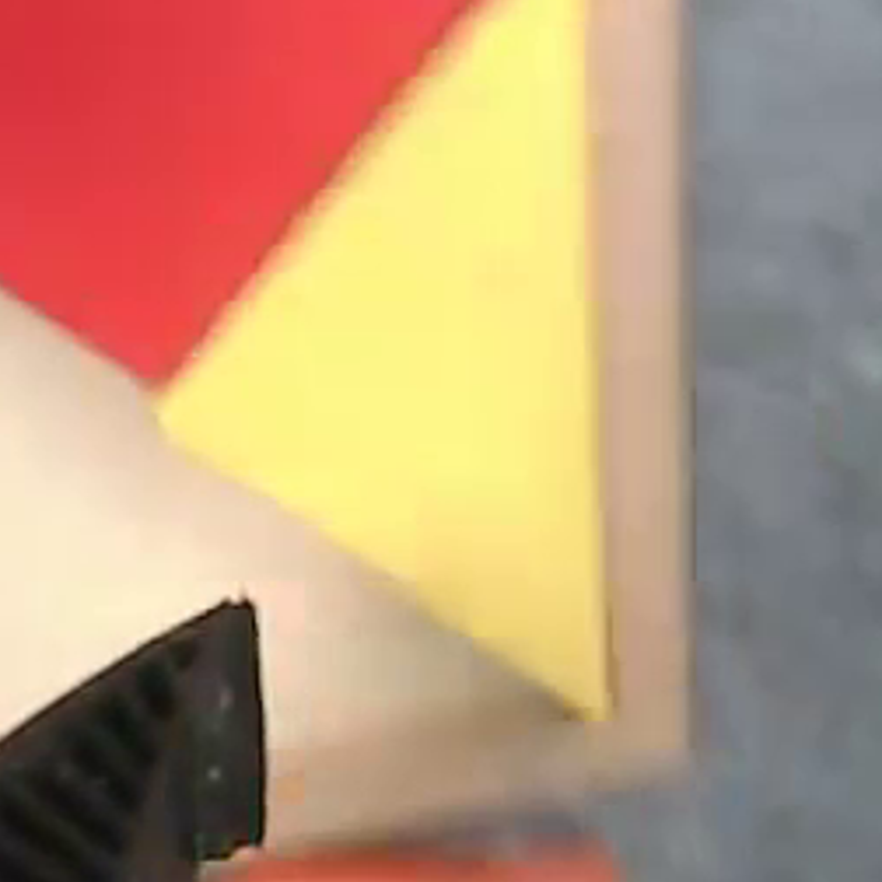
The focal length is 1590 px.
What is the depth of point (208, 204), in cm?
17.0
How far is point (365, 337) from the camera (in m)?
0.180
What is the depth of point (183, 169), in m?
0.167
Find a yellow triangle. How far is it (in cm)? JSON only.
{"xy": [397, 379], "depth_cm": 18.3}
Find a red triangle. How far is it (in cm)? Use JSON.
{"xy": [99, 99], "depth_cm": 16.2}
